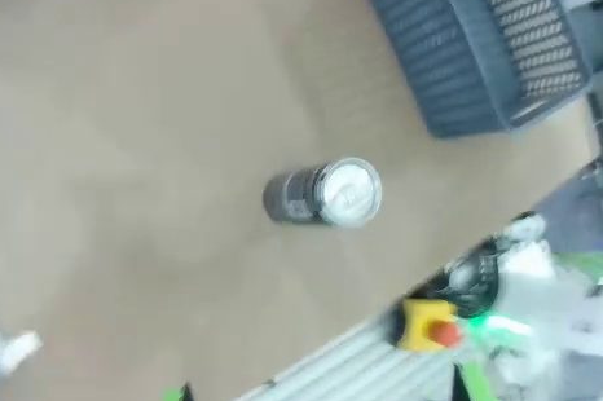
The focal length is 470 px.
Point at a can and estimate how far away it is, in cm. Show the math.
Pixel: (338, 193)
Edge pixels: (322, 164), (322, 224)
Apparent size = 224 − 164 = 60 px
Physical size ≈ 4.8 cm
Distance = focal length × physical size ÷ apparent size = 470 × 4.8 ÷ 60 = 37.6 cm
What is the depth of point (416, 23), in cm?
47.8
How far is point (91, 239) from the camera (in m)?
0.408
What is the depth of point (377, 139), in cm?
53.6
